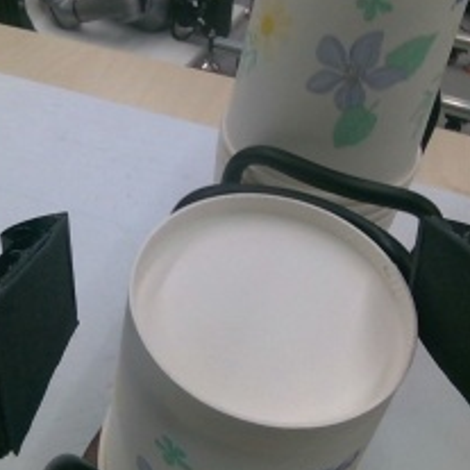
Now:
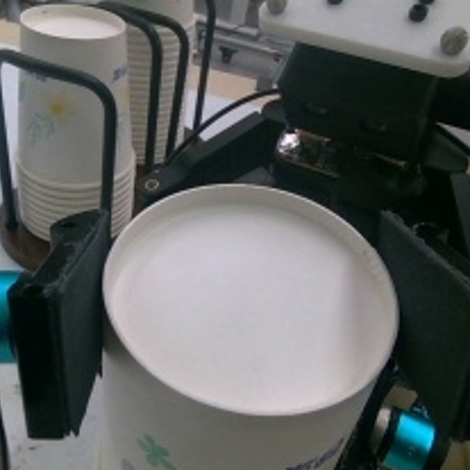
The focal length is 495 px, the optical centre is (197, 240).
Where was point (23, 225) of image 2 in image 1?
out of view
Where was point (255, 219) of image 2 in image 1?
moved
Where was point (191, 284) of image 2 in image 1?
moved
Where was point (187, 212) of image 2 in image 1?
moved
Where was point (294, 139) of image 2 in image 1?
out of view
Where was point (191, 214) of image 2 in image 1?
moved
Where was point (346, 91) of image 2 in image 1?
out of view
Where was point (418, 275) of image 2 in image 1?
on the gripper
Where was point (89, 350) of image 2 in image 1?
on the gripper
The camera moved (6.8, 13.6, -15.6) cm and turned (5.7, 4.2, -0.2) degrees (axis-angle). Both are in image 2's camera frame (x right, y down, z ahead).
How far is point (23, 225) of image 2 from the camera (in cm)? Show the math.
In image 1: out of view, so can't triangulate
Depth ≈ 31.2 cm
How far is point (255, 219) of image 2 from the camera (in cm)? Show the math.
In image 1: it moved, so can't triangulate
Depth ≈ 10.4 cm
